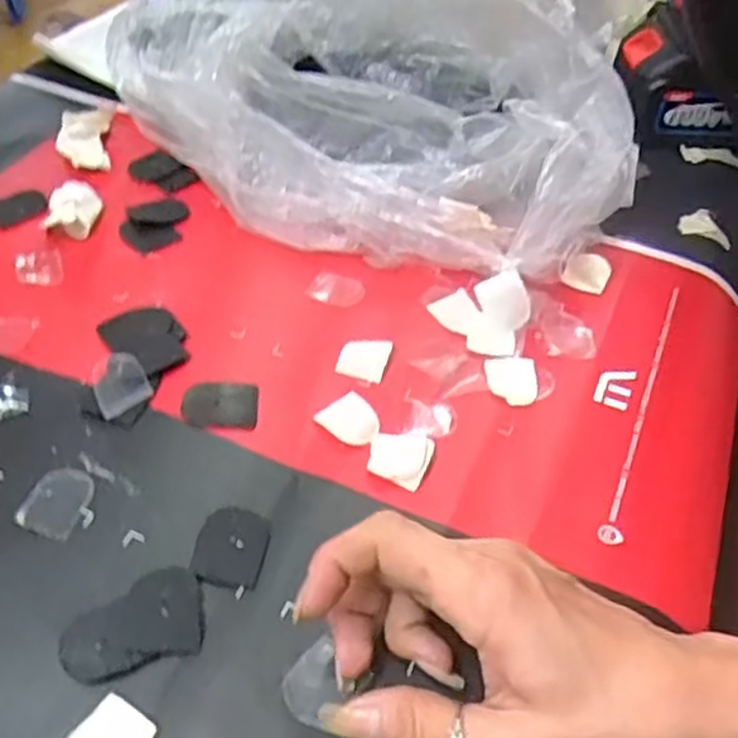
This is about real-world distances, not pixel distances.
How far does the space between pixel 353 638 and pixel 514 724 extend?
62 mm

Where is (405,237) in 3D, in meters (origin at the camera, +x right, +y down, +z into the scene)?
(0.020, -0.071, 0.447)

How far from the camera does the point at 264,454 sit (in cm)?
36.8

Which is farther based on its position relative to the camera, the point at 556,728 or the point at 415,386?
the point at 415,386

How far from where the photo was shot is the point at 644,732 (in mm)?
247

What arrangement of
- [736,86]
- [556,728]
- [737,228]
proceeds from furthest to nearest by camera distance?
[737,228]
[736,86]
[556,728]

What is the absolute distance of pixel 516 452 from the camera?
37.8cm

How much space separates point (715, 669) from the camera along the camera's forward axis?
0.263 meters

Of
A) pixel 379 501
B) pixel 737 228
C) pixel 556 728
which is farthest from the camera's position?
pixel 737 228

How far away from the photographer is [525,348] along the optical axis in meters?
0.418

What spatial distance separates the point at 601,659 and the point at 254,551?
5.57 inches

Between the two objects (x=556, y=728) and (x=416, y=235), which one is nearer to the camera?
(x=556, y=728)

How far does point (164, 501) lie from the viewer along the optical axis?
34.6 centimetres

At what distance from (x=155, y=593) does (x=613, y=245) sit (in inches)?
12.57

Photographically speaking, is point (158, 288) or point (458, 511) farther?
point (158, 288)

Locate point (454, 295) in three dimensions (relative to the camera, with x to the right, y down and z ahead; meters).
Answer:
(0.046, -0.039, 0.448)

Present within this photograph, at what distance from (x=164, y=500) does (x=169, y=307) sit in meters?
0.122

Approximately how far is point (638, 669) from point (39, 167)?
0.429 m

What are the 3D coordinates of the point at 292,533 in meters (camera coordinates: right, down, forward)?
(-0.031, 0.067, 0.341)

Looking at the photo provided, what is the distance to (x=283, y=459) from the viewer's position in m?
0.368

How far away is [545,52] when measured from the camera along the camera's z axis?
0.490m

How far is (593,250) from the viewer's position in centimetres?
48.3

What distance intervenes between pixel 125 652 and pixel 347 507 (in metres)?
0.103
